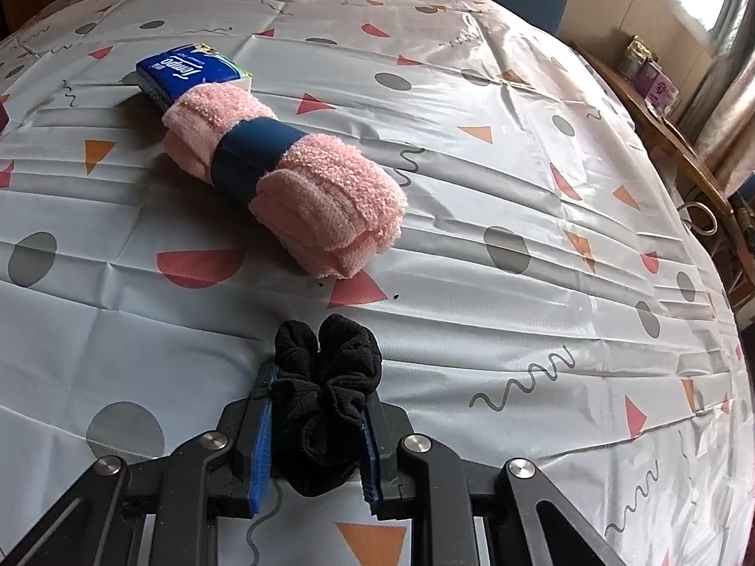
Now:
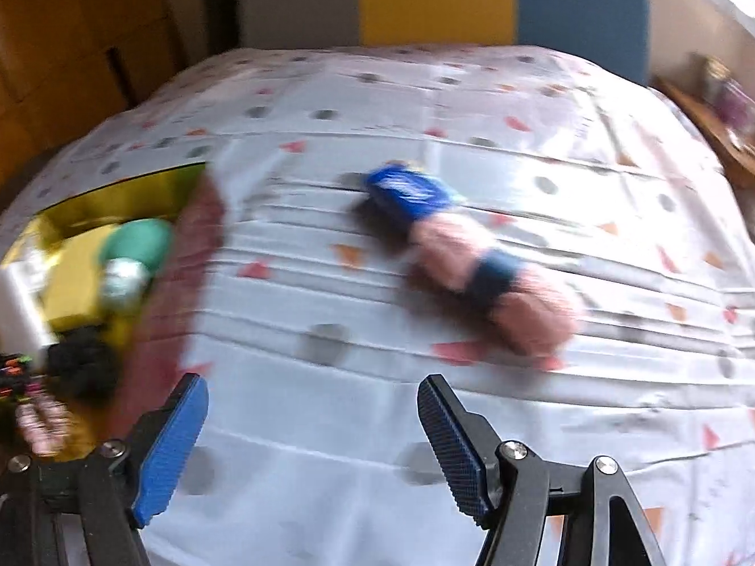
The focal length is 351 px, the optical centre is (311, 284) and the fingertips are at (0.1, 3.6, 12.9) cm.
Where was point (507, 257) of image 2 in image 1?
[285, 128]
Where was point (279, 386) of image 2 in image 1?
out of view
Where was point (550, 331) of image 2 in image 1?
[332, 228]
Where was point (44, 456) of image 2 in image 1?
out of view
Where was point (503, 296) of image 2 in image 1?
[265, 178]
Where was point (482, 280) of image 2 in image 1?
[237, 156]
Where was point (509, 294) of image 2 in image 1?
[272, 173]
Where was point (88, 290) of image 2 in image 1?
out of view
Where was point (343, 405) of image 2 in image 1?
[34, 339]
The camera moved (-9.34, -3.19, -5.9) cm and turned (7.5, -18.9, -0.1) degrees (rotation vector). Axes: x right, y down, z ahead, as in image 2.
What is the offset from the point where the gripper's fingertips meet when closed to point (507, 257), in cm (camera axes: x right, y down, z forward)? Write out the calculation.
Same point in image 1: (285, 128)
Lens distortion: too large to triangulate
Estimated depth ≈ 20.4 cm
Right of the camera ≈ 12.8 cm
Down from the camera ≈ -1.7 cm
From the fingertips = (right, down, depth) - fingertips = (12.8, -1.7, 20.4) - (0.1, 3.6, 12.9) = (12.7, -5.3, 7.5) cm
Between the fingers? no
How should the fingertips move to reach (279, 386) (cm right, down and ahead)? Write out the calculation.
Same point in image 1: out of view, so can't triangulate
Estimated depth ≈ 20.9 cm
Right of the camera ≈ -2.0 cm
Down from the camera ≈ 6.3 cm
From the fingertips = (right, down, depth) - fingertips = (-2.0, 6.3, 20.9) - (0.1, 3.6, 12.9) = (-2.1, 2.7, 8.0) cm
Between the fingers? no
